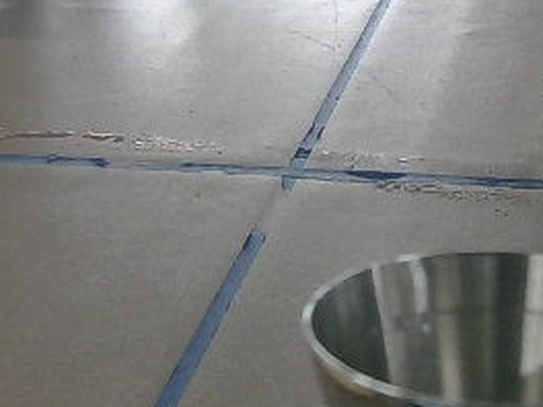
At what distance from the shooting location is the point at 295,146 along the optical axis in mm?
662

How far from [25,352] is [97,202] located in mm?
141

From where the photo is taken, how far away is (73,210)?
2.046 feet

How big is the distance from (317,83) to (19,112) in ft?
0.74

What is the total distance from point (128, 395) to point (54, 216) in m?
0.18

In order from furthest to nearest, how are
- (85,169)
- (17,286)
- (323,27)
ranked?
(323,27), (85,169), (17,286)

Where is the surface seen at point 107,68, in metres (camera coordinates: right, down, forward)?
(-0.134, -0.112, 0.815)

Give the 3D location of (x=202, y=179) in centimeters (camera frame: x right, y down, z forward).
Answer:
(-4.4, -1.6, 63.8)

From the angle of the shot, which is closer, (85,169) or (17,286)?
(17,286)

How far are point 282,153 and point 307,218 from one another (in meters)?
0.09

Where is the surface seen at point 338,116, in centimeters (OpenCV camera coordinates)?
(4.8, -6.4, 69.5)

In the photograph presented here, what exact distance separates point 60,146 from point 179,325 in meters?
0.24

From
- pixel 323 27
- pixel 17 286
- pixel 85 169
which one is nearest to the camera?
pixel 17 286

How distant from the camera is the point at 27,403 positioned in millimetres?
476

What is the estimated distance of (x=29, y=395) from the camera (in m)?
0.48

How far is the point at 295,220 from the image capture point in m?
0.58

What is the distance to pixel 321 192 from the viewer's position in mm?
607

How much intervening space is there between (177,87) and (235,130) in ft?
0.32

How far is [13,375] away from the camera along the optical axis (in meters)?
0.49

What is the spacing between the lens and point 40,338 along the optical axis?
51.7 centimetres

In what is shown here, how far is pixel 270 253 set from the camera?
55.6 cm

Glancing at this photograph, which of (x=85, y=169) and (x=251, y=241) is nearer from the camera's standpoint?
(x=251, y=241)
